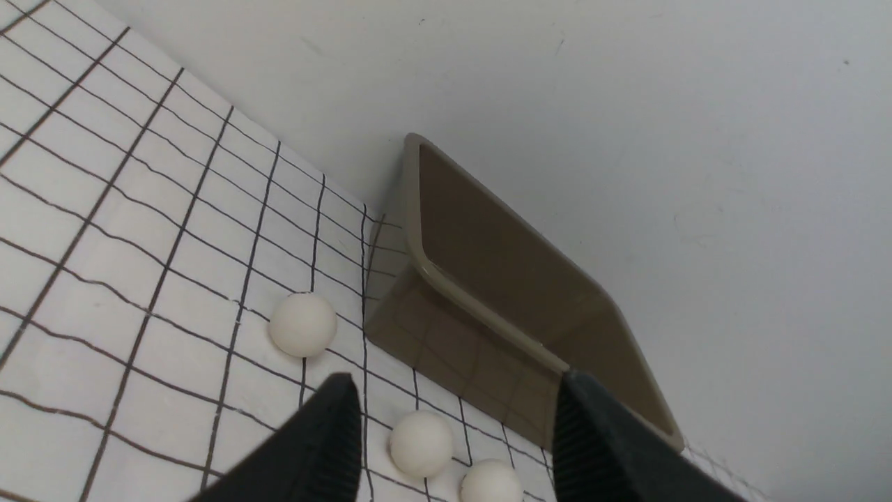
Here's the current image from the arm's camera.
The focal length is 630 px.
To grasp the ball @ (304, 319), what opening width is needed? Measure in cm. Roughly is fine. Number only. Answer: 4
